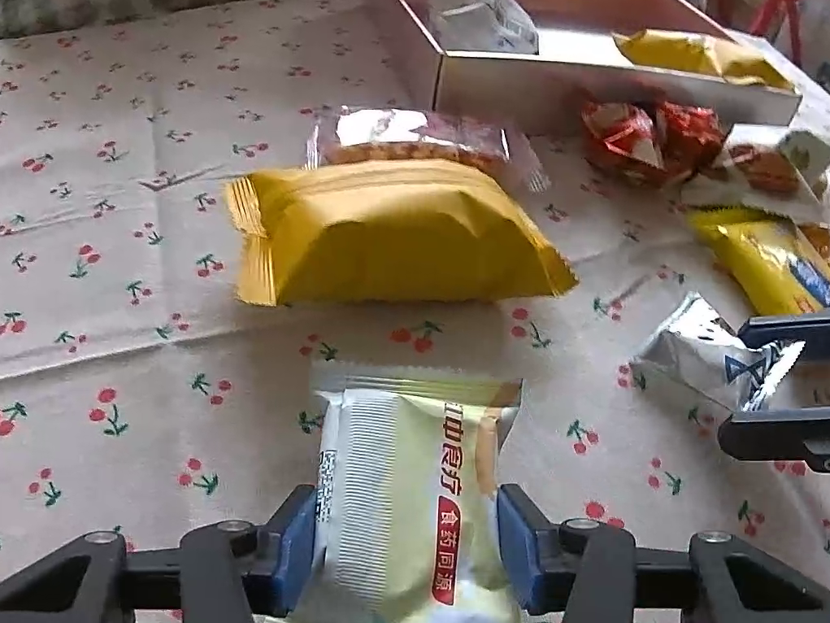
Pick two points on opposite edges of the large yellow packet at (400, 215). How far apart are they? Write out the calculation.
Real size ≈ 5.0 cm
Edge pixels: (399, 159), (402, 301)
Size in pixels = √((402 - 399)² + (301 - 159)²) = 142 px
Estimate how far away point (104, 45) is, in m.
0.339
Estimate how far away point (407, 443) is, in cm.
15.6
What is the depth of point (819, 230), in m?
0.259
